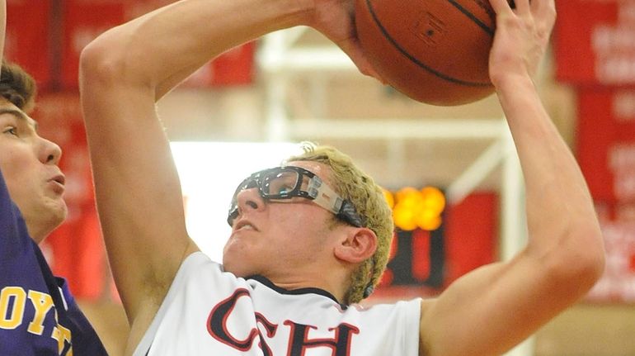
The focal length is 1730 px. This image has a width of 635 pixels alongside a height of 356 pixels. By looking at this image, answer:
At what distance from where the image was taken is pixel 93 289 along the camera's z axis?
11.1 m

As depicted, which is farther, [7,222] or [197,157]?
[197,157]

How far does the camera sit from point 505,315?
10.4ft

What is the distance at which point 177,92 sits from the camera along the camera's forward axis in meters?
13.7

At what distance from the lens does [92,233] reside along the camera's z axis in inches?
435

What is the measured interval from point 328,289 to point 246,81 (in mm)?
6093

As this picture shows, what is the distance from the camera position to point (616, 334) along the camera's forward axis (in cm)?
1635

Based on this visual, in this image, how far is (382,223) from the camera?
4.17 meters

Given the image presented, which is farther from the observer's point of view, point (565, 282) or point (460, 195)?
point (460, 195)

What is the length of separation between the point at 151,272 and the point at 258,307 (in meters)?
0.28

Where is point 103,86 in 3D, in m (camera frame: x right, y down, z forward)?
(-0.46, -0.20, 3.72)

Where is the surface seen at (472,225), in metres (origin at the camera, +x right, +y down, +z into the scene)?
(1.14, 0.34, 12.67)

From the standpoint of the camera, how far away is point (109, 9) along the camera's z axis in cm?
1017

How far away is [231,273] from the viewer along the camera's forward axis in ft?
12.5

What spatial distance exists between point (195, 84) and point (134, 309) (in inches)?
253

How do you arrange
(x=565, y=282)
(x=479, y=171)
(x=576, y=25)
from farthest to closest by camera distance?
1. (x=479, y=171)
2. (x=576, y=25)
3. (x=565, y=282)

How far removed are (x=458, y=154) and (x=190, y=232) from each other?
6476 millimetres

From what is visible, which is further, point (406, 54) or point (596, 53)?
point (596, 53)

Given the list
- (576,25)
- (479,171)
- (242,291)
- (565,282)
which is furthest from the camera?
(479,171)

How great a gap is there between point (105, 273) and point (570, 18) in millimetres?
3666

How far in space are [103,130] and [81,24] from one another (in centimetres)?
665

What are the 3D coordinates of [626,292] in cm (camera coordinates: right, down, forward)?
(193, 71, 1080)

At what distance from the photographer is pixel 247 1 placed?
3.88 meters
